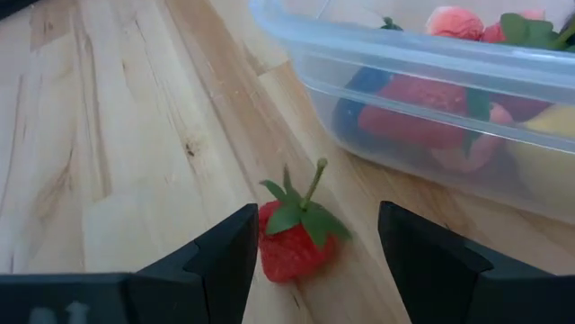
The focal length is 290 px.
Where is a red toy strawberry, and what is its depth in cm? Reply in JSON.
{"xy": [302, 230], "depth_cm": 12.3}
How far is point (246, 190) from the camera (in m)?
0.151
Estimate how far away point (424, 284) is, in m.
0.076
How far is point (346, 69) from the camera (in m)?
0.081
